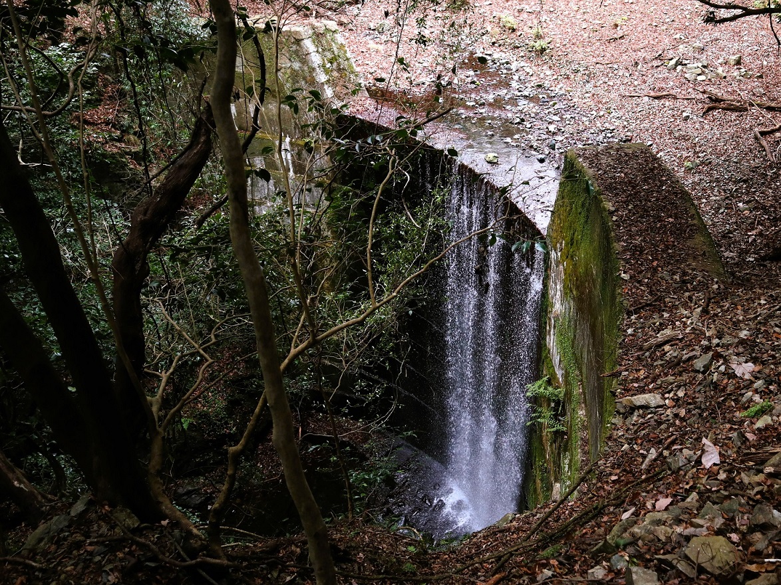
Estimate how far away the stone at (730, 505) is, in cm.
210.2
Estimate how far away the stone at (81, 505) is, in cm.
243.6
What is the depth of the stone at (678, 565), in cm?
195.2
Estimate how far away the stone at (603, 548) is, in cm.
231.1
